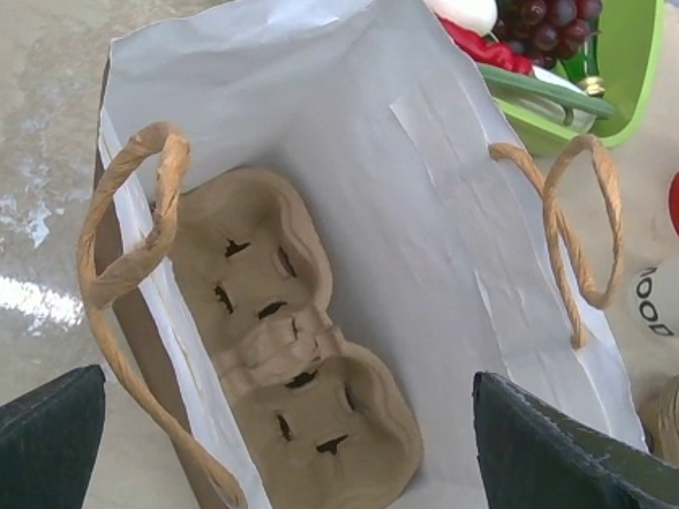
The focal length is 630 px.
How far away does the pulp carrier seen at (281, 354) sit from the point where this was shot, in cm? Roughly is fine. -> 33 cm
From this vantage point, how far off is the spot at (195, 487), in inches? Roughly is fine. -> 16 in
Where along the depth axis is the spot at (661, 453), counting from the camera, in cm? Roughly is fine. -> 50 cm
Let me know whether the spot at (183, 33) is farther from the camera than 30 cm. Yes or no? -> no
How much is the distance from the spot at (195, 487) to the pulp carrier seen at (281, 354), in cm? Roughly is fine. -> 13 cm
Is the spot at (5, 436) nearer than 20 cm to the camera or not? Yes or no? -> yes
